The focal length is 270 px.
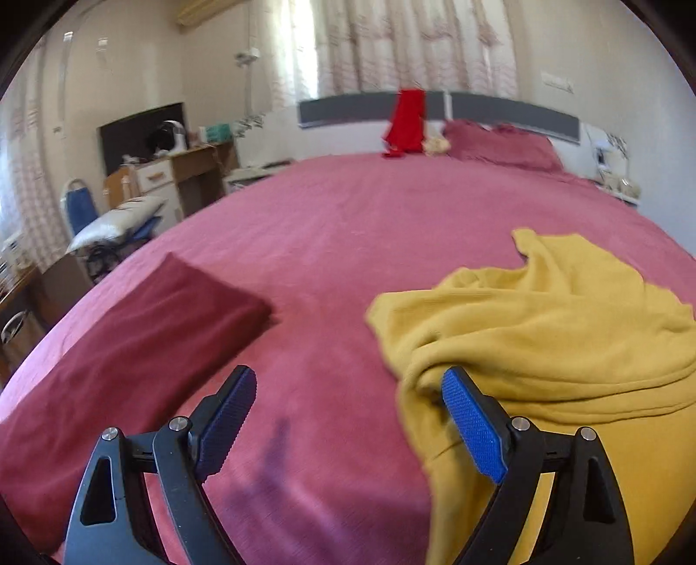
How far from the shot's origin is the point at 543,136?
110.7 centimetres

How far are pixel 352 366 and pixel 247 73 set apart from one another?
234.5cm

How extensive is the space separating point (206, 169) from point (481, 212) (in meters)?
1.982

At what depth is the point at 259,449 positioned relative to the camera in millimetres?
133

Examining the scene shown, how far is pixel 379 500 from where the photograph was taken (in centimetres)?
10.5

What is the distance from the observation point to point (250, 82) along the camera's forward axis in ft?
4.968

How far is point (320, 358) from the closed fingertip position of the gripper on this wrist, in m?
0.064

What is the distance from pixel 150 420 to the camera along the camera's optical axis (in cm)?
13.4

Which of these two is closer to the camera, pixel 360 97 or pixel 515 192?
pixel 515 192

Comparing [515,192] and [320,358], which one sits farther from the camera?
[515,192]

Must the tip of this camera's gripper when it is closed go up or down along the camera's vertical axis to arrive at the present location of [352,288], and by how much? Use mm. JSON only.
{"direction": "up", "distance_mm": 39}

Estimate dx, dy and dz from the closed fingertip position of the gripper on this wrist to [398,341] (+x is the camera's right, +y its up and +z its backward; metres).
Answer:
(0.034, 0.002, -0.048)

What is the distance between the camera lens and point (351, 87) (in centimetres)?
135.5

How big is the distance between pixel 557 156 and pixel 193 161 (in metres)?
2.396

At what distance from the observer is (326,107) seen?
4.744 ft

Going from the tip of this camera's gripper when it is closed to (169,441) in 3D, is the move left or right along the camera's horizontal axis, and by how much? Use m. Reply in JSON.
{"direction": "left", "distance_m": 0.052}

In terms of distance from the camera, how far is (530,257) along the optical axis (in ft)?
0.855

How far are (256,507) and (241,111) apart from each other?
234.5 cm

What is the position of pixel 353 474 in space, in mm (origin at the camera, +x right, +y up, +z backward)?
(3, -96, -118)

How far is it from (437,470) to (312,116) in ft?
6.257

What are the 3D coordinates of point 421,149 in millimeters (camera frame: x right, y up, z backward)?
(429, 843, -1367)

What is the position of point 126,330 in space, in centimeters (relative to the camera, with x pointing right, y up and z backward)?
(-21.2, -3.5, -19.0)

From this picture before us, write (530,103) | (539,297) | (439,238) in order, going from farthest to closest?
(530,103) > (439,238) > (539,297)

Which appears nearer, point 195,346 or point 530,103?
point 195,346

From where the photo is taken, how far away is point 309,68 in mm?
1322

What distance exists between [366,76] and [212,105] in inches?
52.84

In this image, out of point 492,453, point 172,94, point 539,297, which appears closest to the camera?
point 492,453
